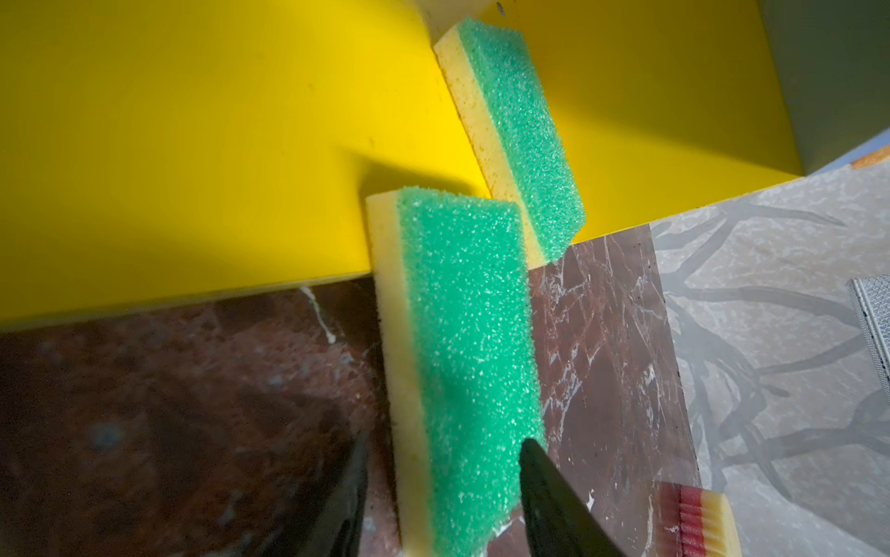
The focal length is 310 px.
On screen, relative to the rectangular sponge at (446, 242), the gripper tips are lower.
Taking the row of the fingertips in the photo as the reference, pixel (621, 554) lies below it.
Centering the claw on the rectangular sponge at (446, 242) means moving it 0.002 metres right and 0.051 metres up.
